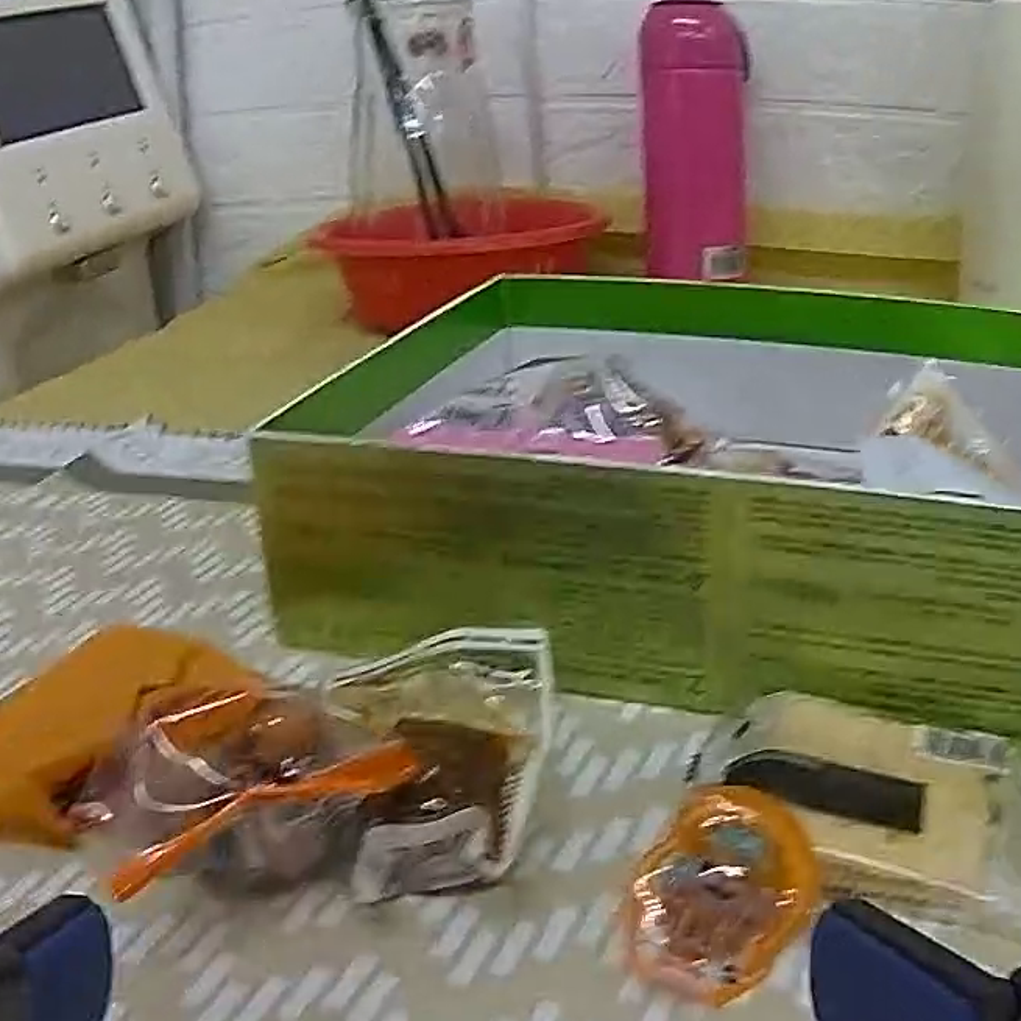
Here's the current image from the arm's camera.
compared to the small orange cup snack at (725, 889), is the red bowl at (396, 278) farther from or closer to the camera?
farther
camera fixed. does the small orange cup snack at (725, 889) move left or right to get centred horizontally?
left
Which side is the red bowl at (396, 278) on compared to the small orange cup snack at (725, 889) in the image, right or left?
left
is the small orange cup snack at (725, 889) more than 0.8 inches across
yes
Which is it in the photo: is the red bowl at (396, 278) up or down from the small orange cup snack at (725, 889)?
up
